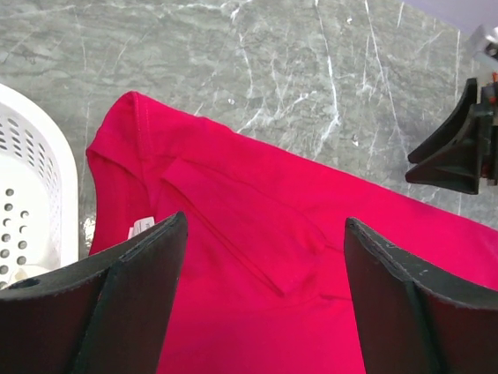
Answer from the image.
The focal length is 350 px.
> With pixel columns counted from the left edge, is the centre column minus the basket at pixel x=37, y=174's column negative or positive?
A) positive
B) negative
A)
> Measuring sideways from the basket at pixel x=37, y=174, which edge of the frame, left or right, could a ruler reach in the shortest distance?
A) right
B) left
B)
